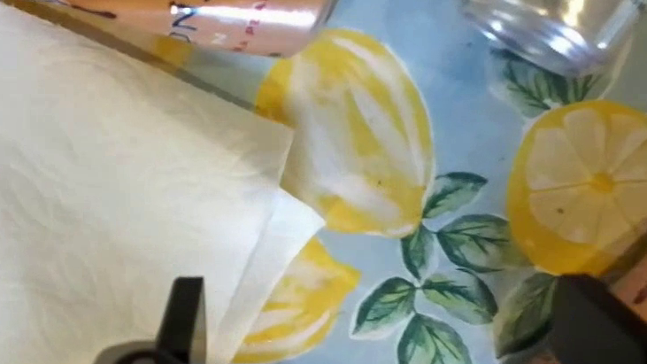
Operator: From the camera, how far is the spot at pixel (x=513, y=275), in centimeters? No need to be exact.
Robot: 28 cm
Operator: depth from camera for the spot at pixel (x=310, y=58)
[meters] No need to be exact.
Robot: 0.25 m
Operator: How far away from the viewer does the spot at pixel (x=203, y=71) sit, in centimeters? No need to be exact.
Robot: 25 cm
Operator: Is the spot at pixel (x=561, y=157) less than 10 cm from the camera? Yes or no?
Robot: No
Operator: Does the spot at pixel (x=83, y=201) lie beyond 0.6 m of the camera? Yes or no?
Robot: No
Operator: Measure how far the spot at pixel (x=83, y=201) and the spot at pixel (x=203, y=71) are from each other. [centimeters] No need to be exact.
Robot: 7 cm
